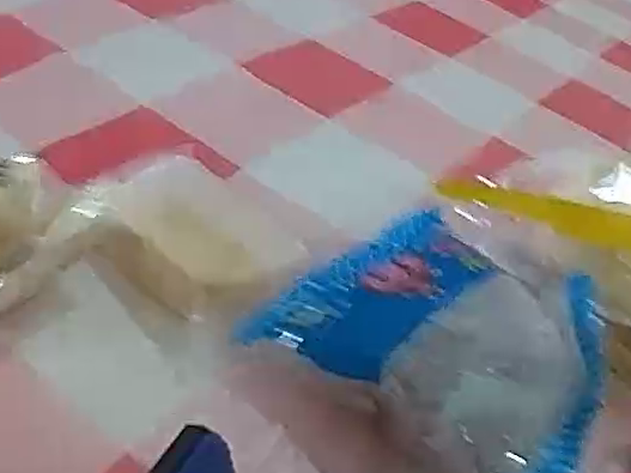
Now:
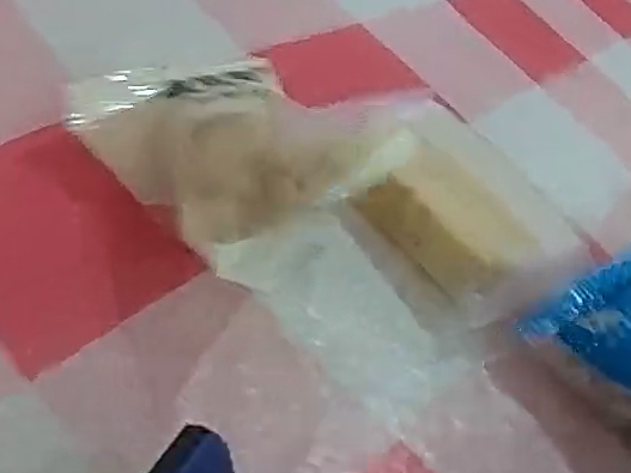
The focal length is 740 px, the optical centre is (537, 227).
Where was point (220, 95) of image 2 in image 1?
out of view
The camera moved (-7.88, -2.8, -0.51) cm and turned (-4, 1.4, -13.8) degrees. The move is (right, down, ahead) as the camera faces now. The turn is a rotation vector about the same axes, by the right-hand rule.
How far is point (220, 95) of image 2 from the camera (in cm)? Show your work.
In image 1: out of view, so can't triangulate
Depth by eye ~ 15.2 cm
